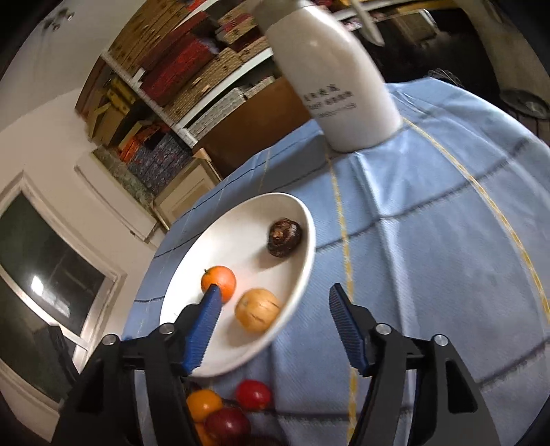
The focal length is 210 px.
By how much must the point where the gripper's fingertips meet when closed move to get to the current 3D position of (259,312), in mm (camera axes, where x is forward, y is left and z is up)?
(33, 15, -26)

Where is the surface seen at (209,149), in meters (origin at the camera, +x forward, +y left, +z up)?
(1.143, 0.395, 0.502)

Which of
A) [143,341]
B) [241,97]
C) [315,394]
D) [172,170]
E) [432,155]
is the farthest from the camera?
[172,170]

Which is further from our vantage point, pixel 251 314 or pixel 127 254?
pixel 127 254

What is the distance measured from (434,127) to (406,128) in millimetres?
50

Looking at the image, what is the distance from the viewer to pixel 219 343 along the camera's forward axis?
0.205 meters

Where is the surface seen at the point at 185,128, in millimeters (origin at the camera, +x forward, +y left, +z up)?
(1085, 555, 641)

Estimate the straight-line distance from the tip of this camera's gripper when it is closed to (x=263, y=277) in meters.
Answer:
0.108

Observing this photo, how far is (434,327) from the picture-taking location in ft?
0.337

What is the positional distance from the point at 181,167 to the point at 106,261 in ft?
2.753

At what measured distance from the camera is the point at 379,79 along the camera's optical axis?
0.219 m

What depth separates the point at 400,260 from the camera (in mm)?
151

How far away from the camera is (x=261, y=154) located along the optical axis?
568mm

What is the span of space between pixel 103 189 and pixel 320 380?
5.432ft

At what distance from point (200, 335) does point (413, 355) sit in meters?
0.089

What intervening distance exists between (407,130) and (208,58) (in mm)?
1012

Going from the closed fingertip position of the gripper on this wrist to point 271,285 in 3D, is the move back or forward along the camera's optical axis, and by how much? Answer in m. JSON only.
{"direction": "forward", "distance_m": 0.089}

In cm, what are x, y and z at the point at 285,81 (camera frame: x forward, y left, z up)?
(85.7, -4.6, 76.0)

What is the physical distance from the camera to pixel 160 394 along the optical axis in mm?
42

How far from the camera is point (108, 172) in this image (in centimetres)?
115.9

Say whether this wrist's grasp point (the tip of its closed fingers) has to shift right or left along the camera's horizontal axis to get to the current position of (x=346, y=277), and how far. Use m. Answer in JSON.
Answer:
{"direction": "right", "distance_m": 0.061}

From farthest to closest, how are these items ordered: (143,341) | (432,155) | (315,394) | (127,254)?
(127,254) > (432,155) > (315,394) > (143,341)

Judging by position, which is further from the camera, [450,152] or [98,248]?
[98,248]

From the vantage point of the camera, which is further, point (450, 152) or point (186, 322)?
point (450, 152)

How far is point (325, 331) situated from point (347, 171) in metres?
0.211

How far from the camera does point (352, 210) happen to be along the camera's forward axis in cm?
22.3

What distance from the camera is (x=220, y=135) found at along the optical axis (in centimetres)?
108.4
